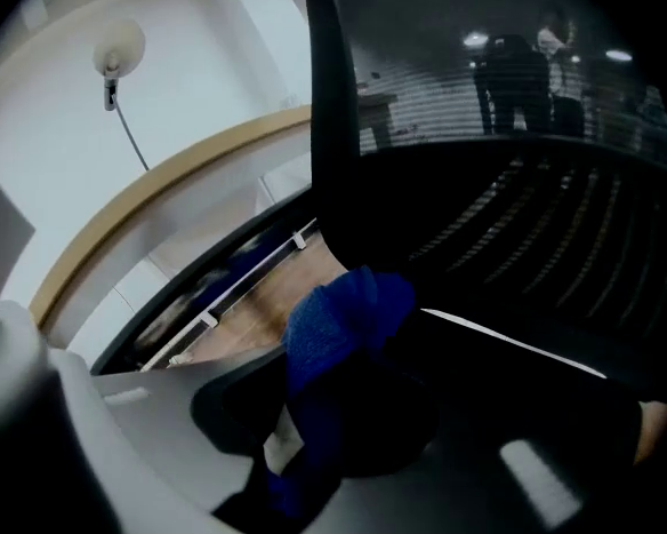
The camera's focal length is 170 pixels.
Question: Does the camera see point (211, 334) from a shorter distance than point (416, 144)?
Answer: no

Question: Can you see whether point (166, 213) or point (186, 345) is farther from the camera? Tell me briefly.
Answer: Point (186, 345), by depth.

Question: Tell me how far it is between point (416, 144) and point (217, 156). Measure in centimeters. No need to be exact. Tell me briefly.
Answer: About 22cm, straight-line.

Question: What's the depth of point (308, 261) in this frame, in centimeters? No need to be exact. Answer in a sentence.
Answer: Point (308, 261) sits about 125cm away.

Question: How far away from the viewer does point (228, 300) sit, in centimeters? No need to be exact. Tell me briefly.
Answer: 114cm from the camera.

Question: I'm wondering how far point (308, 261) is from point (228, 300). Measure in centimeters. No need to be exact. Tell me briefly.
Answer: Best guess: 67cm.

